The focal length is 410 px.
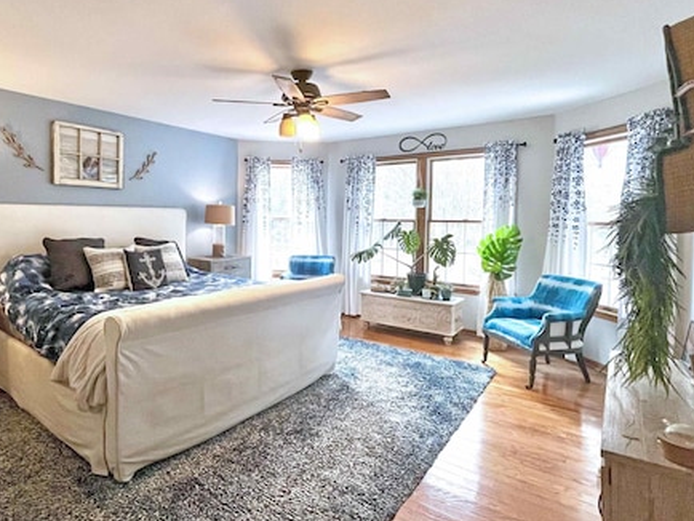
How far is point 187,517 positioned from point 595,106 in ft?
15.2

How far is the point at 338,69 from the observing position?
293 cm

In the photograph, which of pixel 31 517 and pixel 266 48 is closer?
pixel 31 517

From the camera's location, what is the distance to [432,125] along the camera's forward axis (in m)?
5.03

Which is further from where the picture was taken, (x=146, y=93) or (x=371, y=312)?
(x=371, y=312)

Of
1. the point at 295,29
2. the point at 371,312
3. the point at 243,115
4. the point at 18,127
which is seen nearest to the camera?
the point at 295,29

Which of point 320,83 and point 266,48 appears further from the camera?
point 320,83

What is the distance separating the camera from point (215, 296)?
2.44 meters

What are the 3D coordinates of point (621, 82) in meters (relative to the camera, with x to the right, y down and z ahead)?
(2.13, -1.44, 3.62)

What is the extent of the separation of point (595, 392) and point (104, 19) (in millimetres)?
4372

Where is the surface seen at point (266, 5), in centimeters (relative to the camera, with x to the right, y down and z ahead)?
(-42, -129, 196)

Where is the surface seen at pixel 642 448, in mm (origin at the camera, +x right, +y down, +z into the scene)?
(734, 473, 1241)

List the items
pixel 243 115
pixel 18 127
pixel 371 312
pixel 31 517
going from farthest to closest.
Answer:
pixel 371 312 → pixel 243 115 → pixel 18 127 → pixel 31 517

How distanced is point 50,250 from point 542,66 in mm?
4101

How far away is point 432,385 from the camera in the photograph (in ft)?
11.7

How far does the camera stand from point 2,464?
2018 millimetres

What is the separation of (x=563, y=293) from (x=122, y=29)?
4125 mm

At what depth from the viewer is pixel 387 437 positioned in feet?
8.95

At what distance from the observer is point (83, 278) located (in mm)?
3157

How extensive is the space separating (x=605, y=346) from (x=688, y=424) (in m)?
3.27

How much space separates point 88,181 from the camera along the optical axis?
3.81 meters

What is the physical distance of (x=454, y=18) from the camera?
7.41 feet

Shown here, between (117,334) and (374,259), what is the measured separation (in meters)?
4.30
